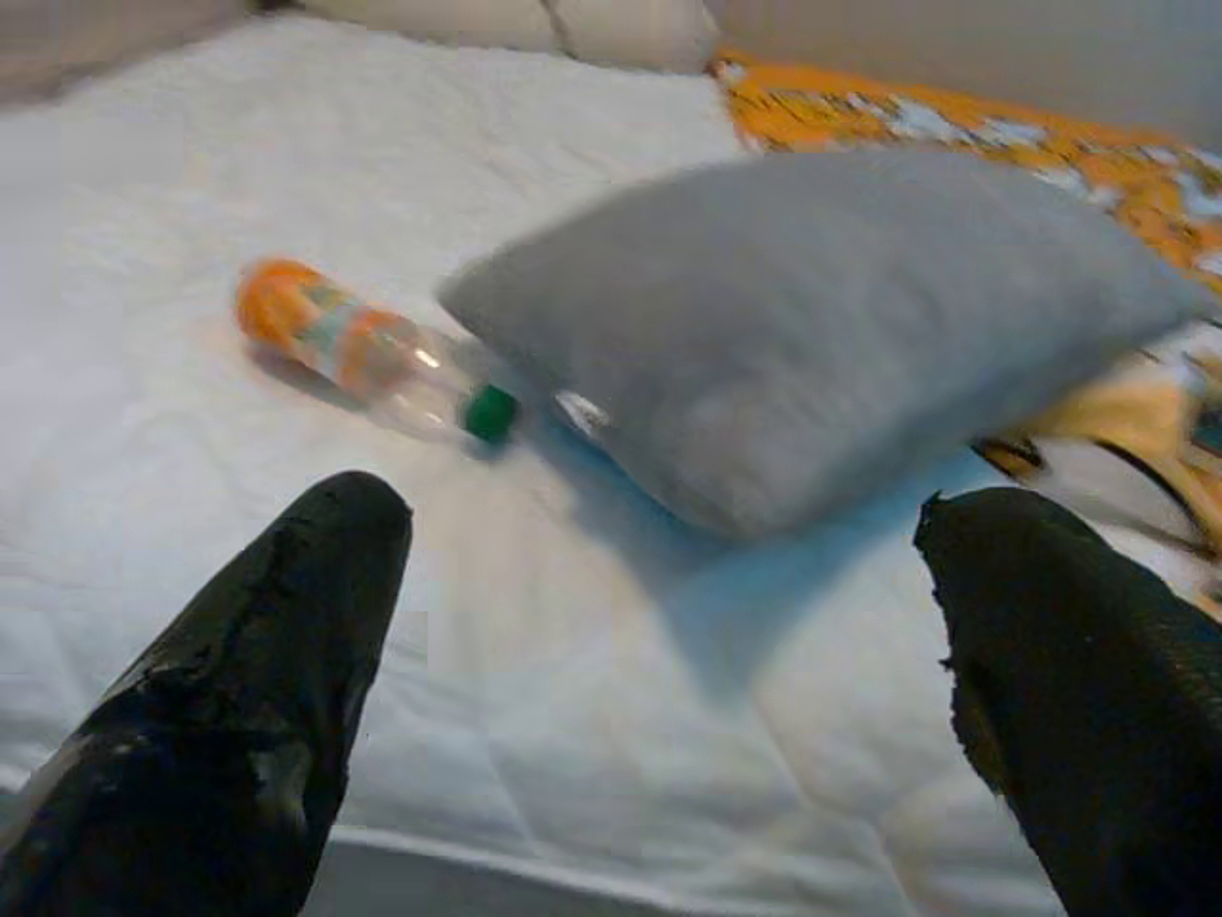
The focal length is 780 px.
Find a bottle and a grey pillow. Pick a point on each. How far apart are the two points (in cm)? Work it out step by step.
Bottle: pixel (396, 363), depth ≈ 43.0 cm
Grey pillow: pixel (778, 333), depth ≈ 30.8 cm
Gap across the image ≈ 18.5 cm
Depth gap = 43.0 − 30.8 = 12.2 cm
Total distance = √(gap across the image² + depth gap²) = √(18.5² + 12.2²) = 22.2 cm
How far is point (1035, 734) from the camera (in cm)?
7.7
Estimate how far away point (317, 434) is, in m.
0.42
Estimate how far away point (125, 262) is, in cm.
52.9
